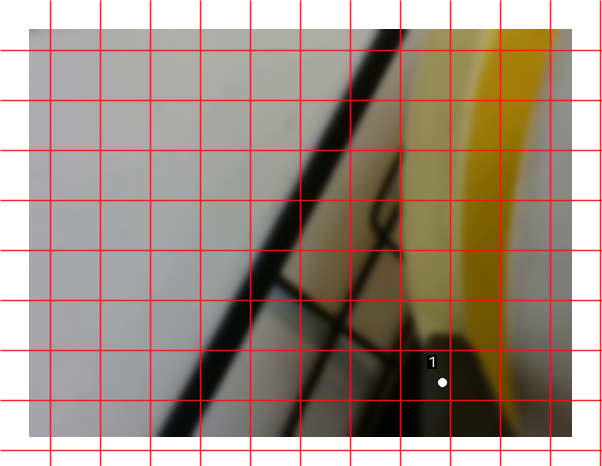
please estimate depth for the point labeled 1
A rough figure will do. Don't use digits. nine centimetres
